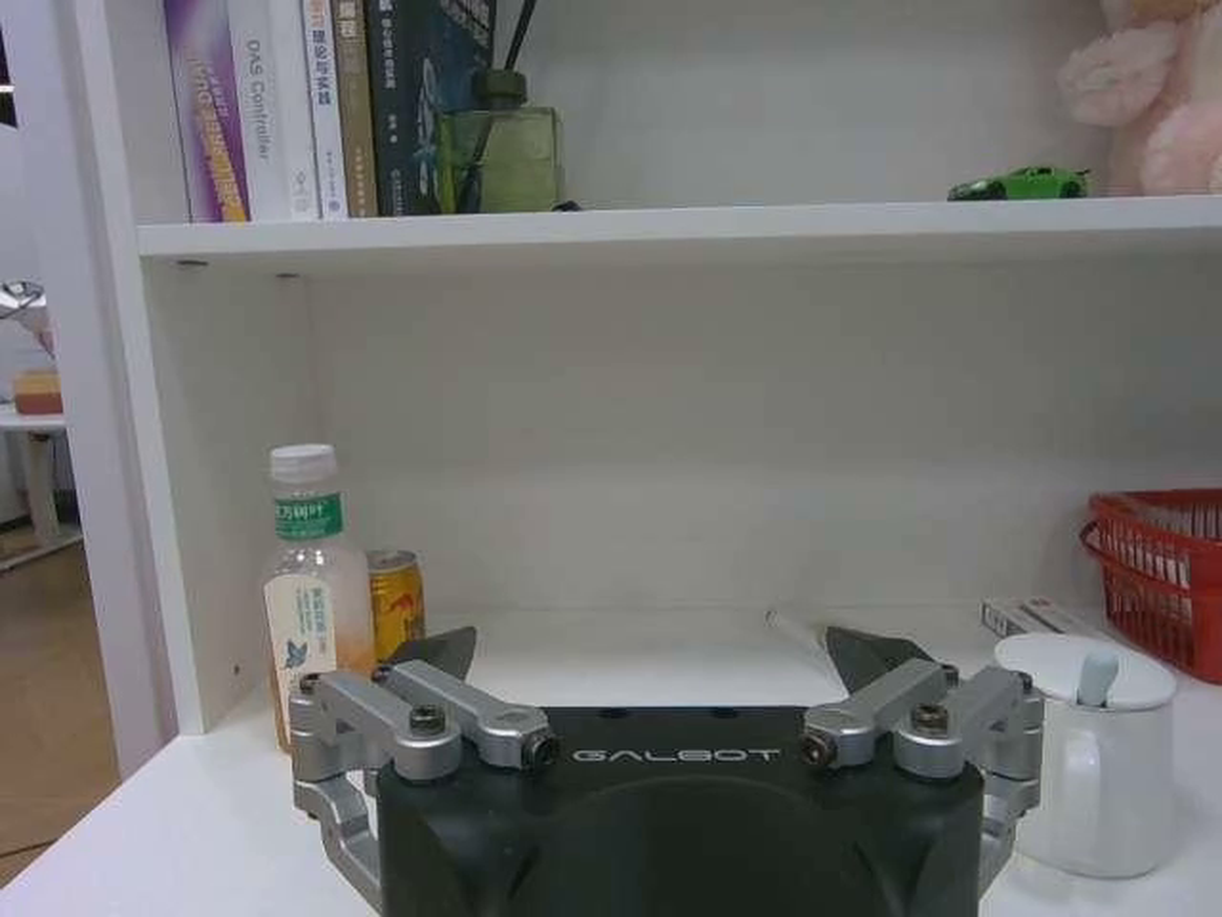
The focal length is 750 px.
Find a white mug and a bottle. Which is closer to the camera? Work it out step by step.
White mug: at (1079, 746), depth ~ 36.6 cm
Bottle: at (316, 612), depth ~ 47.6 cm
Compare the depths: 36.6 < 47.6
Closer to the camera: white mug
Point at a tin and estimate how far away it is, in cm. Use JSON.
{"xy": [396, 602], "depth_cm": 60.4}
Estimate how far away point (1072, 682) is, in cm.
37.8
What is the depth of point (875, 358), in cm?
68.9
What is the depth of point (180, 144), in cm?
50.9
